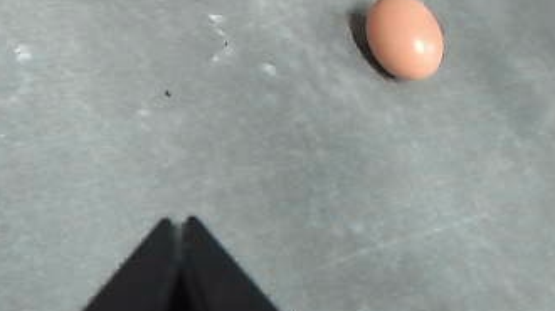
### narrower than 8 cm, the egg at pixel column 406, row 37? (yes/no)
yes

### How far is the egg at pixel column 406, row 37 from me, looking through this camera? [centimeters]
approximately 47.6 cm

